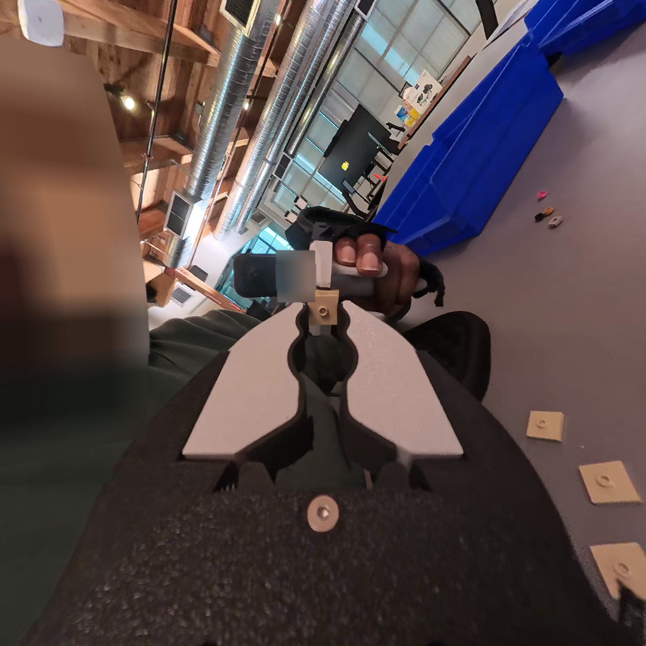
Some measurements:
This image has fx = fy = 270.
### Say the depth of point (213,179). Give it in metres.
3.897 metres

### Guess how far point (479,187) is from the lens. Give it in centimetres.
35.4 centimetres

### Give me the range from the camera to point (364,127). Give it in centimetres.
468.5 centimetres

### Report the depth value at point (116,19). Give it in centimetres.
217.1 centimetres

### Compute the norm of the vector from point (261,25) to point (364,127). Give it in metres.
2.343 metres

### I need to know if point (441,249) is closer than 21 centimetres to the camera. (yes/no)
no

